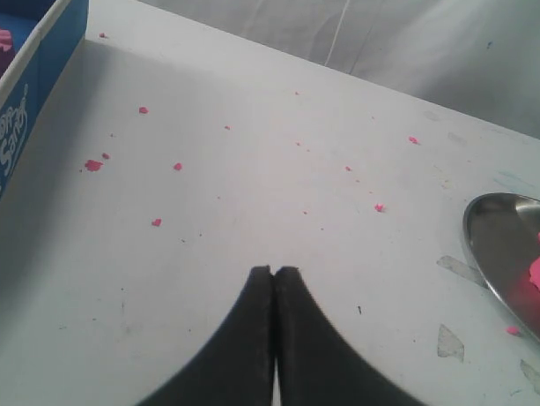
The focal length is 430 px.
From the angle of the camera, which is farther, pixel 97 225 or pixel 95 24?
pixel 95 24

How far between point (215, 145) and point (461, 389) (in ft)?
0.942

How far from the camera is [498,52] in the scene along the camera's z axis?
716mm

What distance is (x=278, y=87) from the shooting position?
577 mm

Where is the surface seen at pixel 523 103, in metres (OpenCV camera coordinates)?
(0.441, -0.173, 0.757)

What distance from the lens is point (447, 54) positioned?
28.84 inches

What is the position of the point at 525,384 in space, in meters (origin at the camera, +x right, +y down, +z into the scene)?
(0.187, 0.132, 0.328)

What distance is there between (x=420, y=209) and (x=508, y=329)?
0.138 metres

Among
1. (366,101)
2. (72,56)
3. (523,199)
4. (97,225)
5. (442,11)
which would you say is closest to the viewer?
(97,225)

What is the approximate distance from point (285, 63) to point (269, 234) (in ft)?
1.252

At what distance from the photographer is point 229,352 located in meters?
0.077

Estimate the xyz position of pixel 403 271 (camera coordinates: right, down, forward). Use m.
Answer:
(0.114, 0.058, 0.376)

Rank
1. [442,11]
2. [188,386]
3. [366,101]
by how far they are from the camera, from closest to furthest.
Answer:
[188,386] < [366,101] < [442,11]

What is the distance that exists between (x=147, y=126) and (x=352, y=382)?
383mm

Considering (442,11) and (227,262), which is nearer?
(227,262)

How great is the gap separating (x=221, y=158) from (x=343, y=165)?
0.465 feet

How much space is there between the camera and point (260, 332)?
0.276ft

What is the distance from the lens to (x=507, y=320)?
1.220 feet

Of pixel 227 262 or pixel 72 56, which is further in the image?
pixel 72 56

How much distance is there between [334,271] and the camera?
1.148ft

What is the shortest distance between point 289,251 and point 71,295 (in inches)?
6.28

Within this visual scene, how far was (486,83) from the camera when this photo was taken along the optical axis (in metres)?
0.747

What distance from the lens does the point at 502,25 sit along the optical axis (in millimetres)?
692
